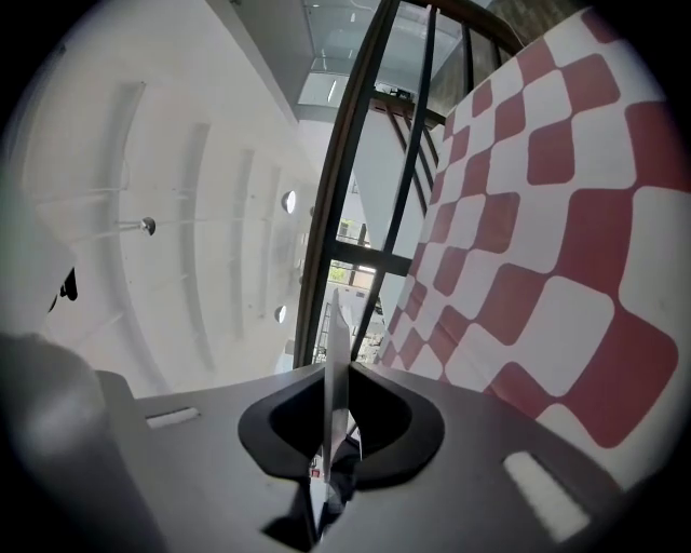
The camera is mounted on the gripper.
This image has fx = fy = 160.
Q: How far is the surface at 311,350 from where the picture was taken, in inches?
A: It's about 22.3 in away.
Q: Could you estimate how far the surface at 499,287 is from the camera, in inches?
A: Depth: 6.7 in.
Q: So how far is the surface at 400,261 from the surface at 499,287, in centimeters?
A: Roughly 31.2 cm.
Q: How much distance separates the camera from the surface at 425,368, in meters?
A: About 0.274 m from the camera.
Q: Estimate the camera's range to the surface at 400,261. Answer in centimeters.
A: Around 47.2 cm.
